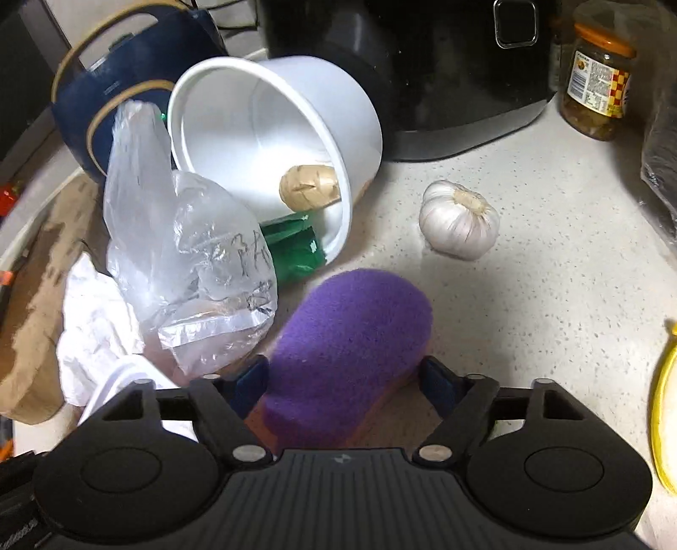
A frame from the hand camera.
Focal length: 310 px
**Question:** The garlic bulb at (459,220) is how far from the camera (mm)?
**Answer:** 170mm.

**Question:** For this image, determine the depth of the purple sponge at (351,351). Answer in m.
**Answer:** 0.125m.

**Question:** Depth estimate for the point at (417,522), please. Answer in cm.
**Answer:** 3.8cm.

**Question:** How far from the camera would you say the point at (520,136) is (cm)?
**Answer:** 23.8cm.

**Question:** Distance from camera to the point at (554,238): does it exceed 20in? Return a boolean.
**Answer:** False

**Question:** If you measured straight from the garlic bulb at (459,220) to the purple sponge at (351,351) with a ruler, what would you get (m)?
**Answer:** 0.101m.

